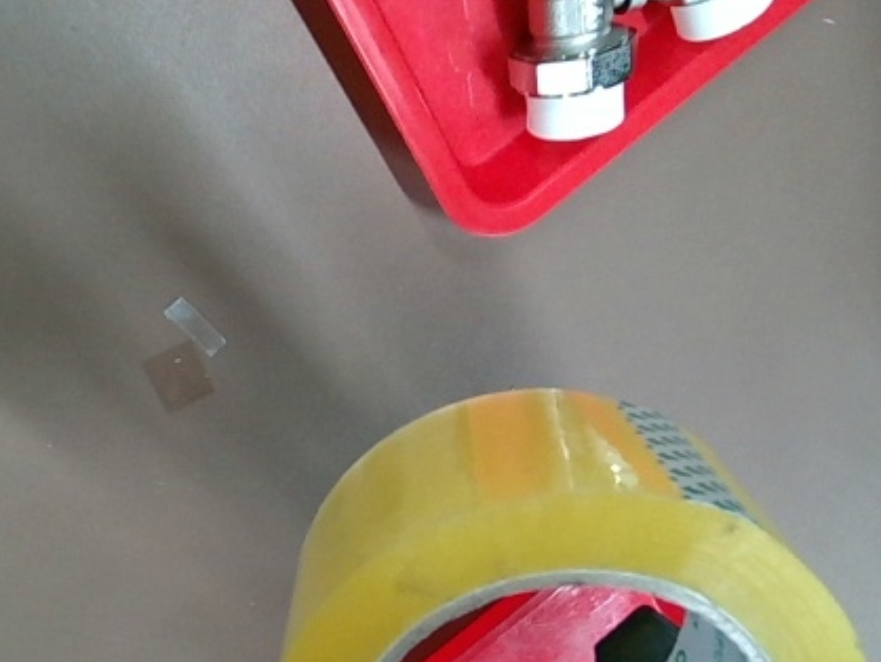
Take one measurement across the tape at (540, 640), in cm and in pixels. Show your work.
Physical size ≈ 9.5 cm
Edges: (286, 637), (857, 644)
Apparent size = sqrt((857 - 286)^2 + (644 - 637)^2) = 571 px
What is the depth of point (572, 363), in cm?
46.4
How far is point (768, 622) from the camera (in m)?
0.132
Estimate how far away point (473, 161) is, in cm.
36.9
